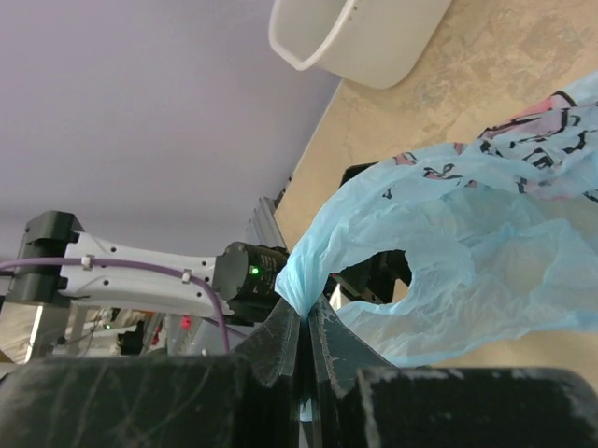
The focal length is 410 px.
1. Would you say the surface at column 291, row 302 or the surface at column 387, row 105 is farther from the camera?
the surface at column 387, row 105
2. Give me the depth of the surface at column 127, row 189. Roughly is fine.
~82 centimetres
3. Are the camera and the surface at column 195, row 236 separated by more than 40 centimetres? Reply YES or NO.
YES
4. Range to the surface at column 141, row 76? Roughly is fine.
~71 centimetres
5. Please report the distance between the lens and the surface at column 121, row 99. Roughly is fine.
~72 centimetres
6. Can you tell if the surface at column 18, row 220 is more than 110 centimetres away from the camera? Reply YES or NO.
NO
7. Find the distance between the surface at column 18, row 220 and the surface at column 141, row 76. Roughly is fine.
~38 centimetres
